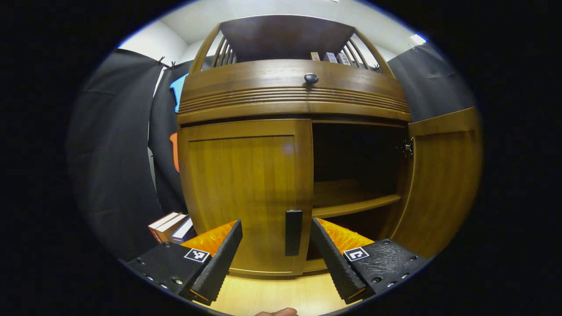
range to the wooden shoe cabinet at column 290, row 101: 23 centimetres
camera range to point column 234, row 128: 23 centimetres
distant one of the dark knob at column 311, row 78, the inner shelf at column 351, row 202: the inner shelf
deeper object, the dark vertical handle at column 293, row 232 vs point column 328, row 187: point column 328, row 187
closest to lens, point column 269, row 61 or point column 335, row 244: point column 335, row 244
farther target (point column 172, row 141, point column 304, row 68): point column 172, row 141
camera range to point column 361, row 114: 23 centimetres
